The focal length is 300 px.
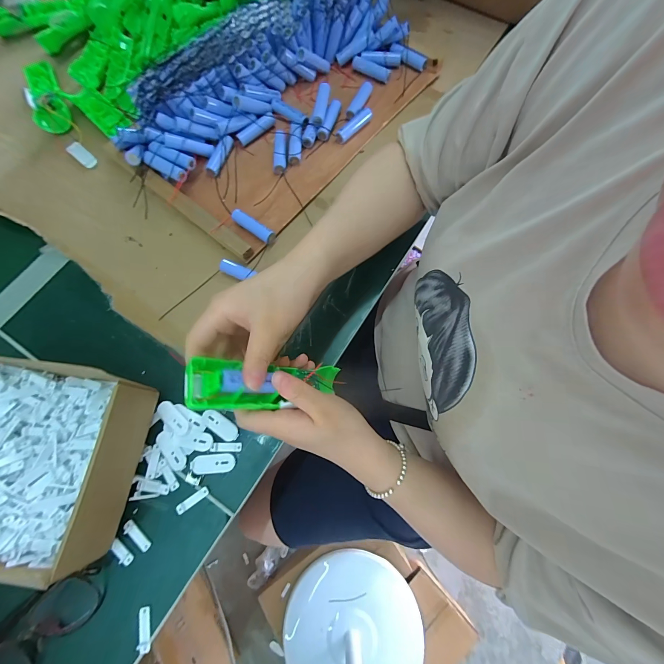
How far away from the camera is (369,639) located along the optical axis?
794mm

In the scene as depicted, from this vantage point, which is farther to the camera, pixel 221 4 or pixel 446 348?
pixel 221 4

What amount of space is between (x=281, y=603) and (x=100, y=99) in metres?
1.236

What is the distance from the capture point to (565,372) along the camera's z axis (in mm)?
190

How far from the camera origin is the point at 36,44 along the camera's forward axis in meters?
0.548

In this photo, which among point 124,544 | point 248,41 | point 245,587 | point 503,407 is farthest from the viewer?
point 245,587

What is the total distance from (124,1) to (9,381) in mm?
671

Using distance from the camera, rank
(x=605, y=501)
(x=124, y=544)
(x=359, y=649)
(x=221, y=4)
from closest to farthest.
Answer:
(x=605, y=501), (x=124, y=544), (x=221, y=4), (x=359, y=649)

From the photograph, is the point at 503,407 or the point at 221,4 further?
the point at 221,4

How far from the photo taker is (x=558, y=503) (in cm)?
20.0

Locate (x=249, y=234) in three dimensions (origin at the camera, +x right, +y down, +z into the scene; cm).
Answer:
(-11.6, -13.7, 42.5)

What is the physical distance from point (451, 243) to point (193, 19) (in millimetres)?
559

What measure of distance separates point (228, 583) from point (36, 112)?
3.998 ft

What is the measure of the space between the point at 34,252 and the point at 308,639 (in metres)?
1.064

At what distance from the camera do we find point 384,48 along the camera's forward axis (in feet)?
1.643

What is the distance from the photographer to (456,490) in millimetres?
309

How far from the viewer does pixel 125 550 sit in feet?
1.068

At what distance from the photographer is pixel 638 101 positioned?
0.517 ft

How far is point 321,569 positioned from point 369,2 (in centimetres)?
126.8

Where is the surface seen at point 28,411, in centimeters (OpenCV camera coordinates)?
(-34.1, 9.0, 34.1)

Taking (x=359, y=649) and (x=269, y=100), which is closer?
(x=269, y=100)

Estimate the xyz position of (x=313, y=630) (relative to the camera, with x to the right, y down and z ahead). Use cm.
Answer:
(-5.1, 79.8, 81.1)

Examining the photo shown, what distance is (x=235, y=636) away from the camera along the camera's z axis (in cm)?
89.9
